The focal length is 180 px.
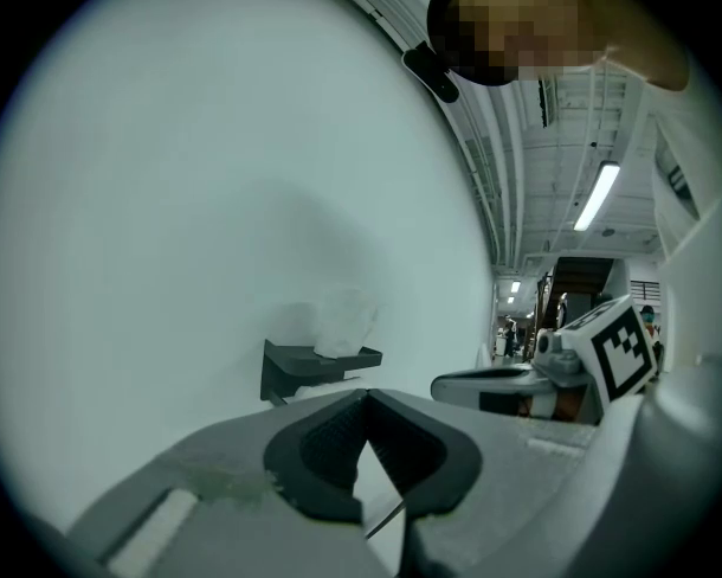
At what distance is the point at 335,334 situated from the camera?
23.4 centimetres

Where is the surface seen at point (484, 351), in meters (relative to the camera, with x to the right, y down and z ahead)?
(1.518, 0.751, 1.869)

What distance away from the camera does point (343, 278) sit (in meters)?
0.334

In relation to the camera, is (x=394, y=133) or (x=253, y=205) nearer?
(x=253, y=205)

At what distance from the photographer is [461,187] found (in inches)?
44.08

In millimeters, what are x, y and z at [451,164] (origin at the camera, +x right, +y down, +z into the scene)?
(586, -817, 965)

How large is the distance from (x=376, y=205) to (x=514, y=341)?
21.470ft

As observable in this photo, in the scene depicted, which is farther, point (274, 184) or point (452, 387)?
point (274, 184)

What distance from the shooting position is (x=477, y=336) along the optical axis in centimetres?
181.2

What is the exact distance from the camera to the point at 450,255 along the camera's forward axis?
0.847 meters

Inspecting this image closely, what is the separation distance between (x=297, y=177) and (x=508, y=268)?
402.1cm

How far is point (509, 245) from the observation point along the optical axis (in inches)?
88.07

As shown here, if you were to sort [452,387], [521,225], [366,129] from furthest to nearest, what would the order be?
[521,225]
[366,129]
[452,387]

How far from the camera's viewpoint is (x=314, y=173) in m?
0.279

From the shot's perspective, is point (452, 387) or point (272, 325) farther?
point (272, 325)

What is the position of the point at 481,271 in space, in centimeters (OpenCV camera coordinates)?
(132.8, -19.9, 176.9)

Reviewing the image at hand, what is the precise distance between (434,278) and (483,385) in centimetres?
61.8

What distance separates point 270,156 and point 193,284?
0.212 metres

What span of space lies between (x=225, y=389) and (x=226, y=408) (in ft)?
0.099

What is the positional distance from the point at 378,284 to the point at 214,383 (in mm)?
354

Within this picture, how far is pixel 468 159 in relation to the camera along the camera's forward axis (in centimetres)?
108.9

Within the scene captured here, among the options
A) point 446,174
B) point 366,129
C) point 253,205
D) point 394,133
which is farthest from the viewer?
point 446,174

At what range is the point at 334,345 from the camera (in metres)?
0.229
